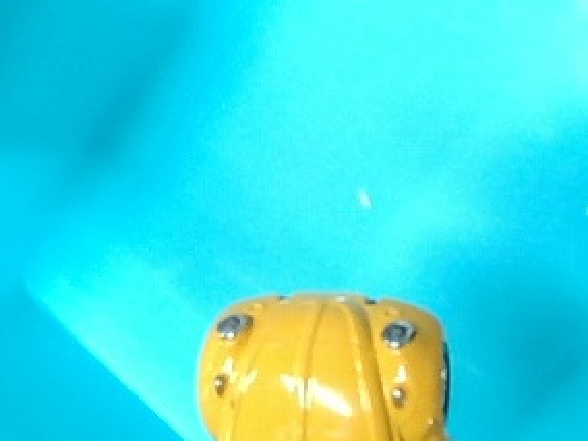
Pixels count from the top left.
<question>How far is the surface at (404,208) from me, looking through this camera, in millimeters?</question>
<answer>roughly 324 mm</answer>
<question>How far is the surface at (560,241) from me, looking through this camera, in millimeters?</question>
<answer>roughly 302 mm</answer>
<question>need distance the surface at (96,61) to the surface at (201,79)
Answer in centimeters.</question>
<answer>roughly 4.4 cm</answer>
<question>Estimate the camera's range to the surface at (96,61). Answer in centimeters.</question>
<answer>roughly 32.3 cm</answer>
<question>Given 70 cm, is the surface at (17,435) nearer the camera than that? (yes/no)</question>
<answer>yes</answer>
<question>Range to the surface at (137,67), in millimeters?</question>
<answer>roughly 338 mm</answer>
